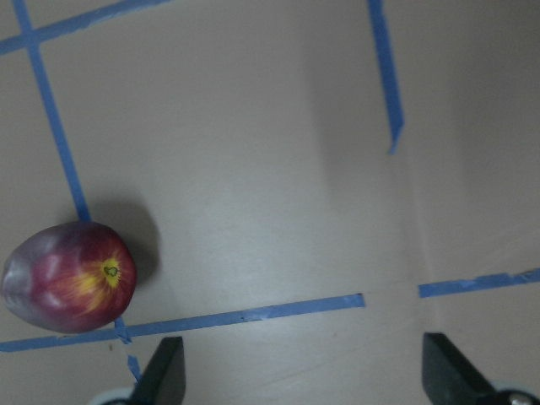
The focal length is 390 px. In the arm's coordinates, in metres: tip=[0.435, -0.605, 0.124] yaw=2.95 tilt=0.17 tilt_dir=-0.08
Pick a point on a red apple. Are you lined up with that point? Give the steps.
Red apple: pixel (70, 278)
Where the gripper would land: (317, 259)
Gap right in the image ≈ -0.150 m
Gap up in the image ≈ 0.002 m
Image right, in the arm's axes = (cos(yaw), sin(yaw)) = (cos(2.95), sin(2.95)) = (-0.982, 0.190)
Image up, in the arm's axes = (-sin(yaw), cos(yaw)) = (-0.190, -0.982)
Move = gap right × image right + gap up × image up = -0.150 × (-0.982, 0.190) + 0.002 × (-0.190, -0.982) = (0.147, -0.030) m
New position = tip + move = (0.435, -0.605) + (0.147, -0.030) = (0.582, -0.635) m
Length of the move = √(0.147² + (-0.030)²) = 0.150 m
Lined up (within 0.02 m)? 0.150 ≥ 0.02, so no
